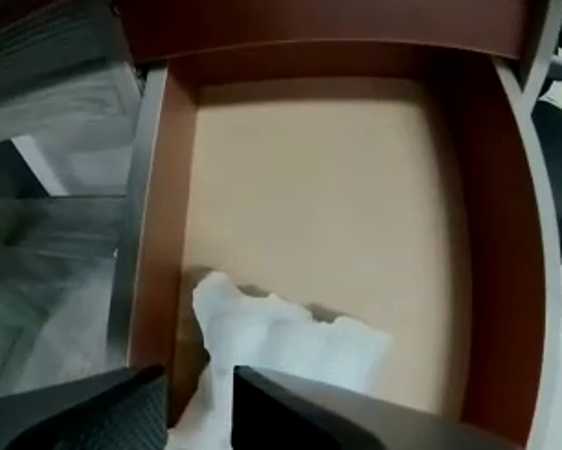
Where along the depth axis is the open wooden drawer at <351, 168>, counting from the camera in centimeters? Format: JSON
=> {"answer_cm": 17.1}
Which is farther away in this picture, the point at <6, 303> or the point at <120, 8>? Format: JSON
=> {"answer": "point at <6, 303>"}
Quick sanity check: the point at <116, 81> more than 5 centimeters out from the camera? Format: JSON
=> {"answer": true}
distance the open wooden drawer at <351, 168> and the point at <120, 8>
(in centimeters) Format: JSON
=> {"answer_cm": 14.8}
